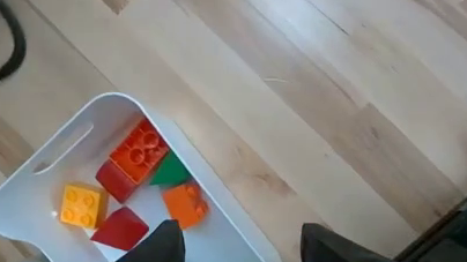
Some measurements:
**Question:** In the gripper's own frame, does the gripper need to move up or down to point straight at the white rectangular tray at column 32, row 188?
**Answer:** down

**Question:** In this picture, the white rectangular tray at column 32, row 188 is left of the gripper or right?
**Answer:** left

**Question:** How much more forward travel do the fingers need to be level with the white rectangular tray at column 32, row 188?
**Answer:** ~16.8 cm

